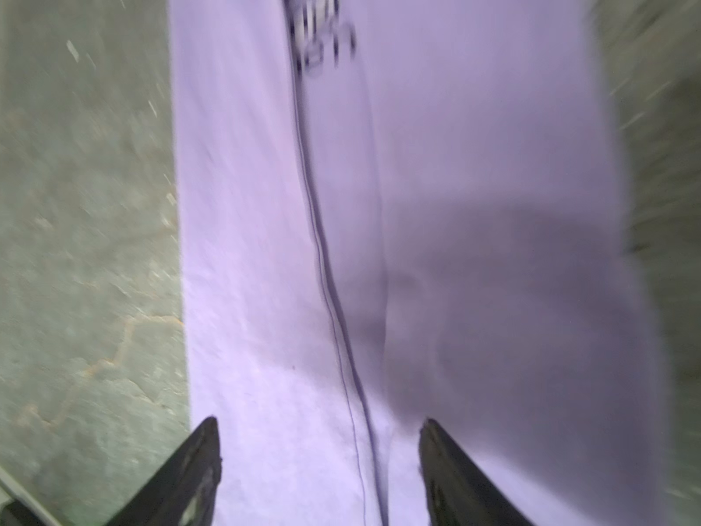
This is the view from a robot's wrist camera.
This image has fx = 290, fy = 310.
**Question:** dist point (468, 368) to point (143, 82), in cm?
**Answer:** Somewhere around 28.0 cm.

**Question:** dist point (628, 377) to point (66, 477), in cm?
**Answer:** Somewhere around 37.8 cm.

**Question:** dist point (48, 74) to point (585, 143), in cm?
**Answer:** Somewhere around 42.2 cm.

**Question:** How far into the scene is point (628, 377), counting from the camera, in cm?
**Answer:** Estimated at 11.6 cm.

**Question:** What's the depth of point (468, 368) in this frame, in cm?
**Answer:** Looks like 13.1 cm.

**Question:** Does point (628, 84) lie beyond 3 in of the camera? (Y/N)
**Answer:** Y

